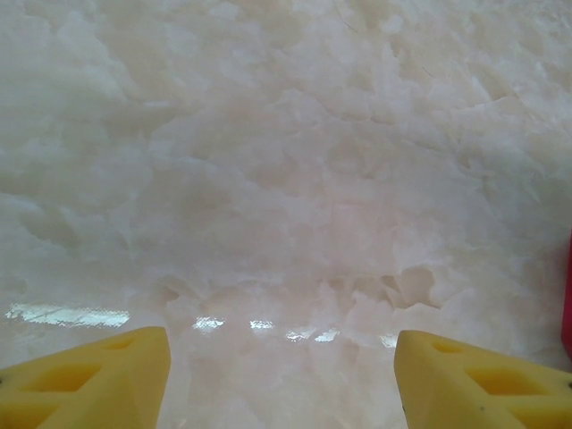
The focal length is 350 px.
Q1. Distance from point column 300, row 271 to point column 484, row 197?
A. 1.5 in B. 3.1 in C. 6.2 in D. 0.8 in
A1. C

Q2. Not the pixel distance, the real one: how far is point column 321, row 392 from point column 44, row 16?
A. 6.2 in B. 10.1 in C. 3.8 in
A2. B

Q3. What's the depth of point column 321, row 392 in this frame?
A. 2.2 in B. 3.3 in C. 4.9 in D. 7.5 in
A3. D

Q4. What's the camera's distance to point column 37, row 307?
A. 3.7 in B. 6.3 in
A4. B

